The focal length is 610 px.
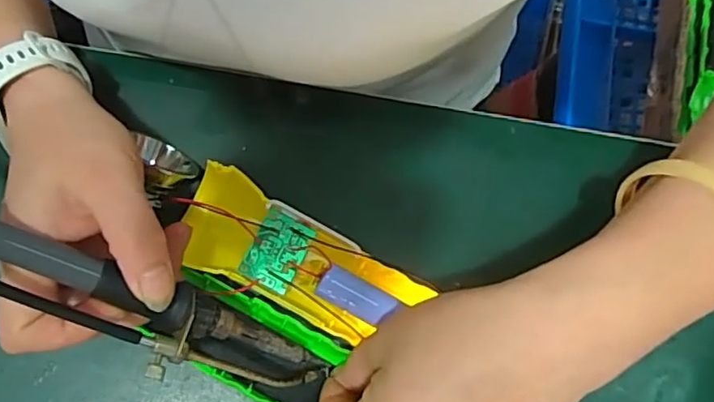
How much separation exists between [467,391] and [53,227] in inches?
6.60

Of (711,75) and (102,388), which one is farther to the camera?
(711,75)

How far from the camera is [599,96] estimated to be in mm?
571

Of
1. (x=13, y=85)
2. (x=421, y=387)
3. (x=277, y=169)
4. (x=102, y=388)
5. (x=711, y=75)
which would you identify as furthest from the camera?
(x=711, y=75)

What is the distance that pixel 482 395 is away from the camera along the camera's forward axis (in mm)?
212

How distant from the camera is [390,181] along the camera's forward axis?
33.5 centimetres

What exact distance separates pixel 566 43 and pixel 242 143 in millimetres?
357

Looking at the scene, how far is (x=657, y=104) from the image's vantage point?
56.7 cm

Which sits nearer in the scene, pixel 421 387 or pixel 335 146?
pixel 421 387

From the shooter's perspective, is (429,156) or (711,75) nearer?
(429,156)

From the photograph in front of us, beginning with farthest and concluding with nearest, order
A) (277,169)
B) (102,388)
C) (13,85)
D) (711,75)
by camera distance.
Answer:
(711,75)
(277,169)
(102,388)
(13,85)

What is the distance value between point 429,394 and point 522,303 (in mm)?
45

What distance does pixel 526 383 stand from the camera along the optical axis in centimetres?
21.4

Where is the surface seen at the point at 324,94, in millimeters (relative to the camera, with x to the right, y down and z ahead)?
(-20, -58, 336)

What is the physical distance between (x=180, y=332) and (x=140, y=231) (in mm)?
46

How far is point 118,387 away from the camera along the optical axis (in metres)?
0.284

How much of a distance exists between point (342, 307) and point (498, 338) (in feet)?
0.286

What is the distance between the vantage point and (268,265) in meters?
0.285

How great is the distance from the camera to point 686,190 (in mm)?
240

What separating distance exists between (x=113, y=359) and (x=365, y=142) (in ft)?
0.576

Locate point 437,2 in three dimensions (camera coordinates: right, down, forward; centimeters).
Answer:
(2.7, -7.1, 22.9)

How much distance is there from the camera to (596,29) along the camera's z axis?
1.886 feet

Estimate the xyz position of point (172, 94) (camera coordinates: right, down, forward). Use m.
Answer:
(-0.102, -0.058, 0.323)
